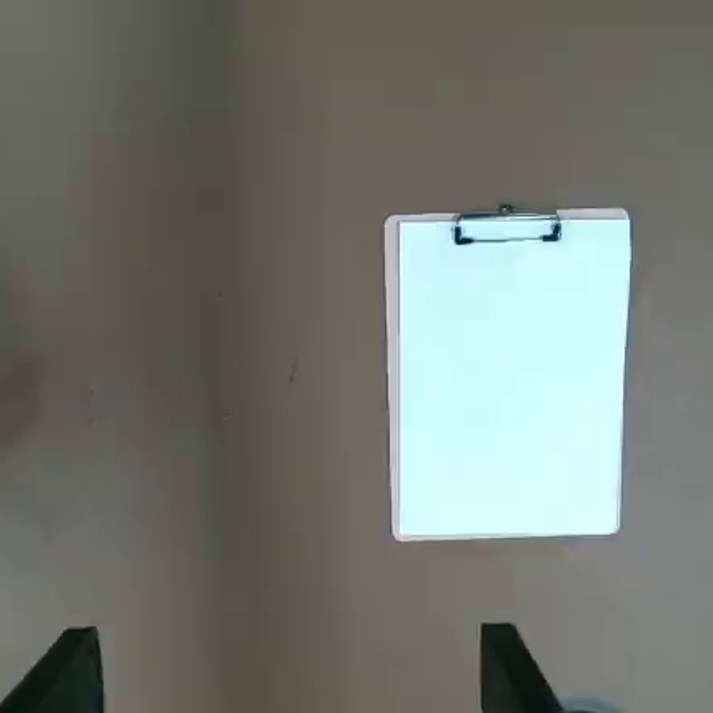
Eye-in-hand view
How long is the clipboard in actual size? (Unit: meters) I make the clipboard about 0.314 metres.
Do you know how wide the clipboard is? (Unit: meters) I'd put it at 0.223 metres.
